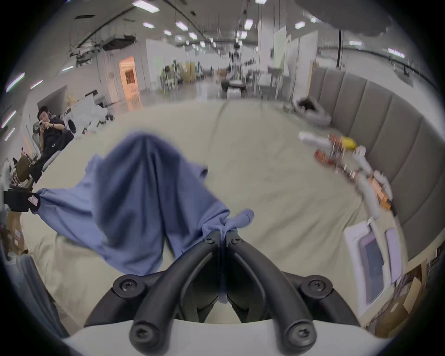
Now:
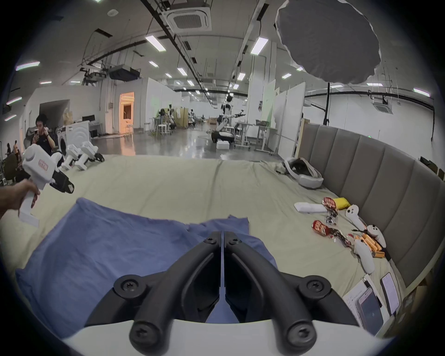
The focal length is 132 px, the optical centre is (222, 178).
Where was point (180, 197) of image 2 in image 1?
[187, 129]
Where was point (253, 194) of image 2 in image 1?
[257, 124]
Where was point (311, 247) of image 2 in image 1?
[312, 171]
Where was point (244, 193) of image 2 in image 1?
[248, 123]
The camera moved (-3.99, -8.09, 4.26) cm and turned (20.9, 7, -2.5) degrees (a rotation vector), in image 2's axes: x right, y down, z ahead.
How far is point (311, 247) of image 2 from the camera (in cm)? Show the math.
In image 1: (312, 171)
Lens distortion: too large to triangulate
Depth by eye ≈ 27.1 cm
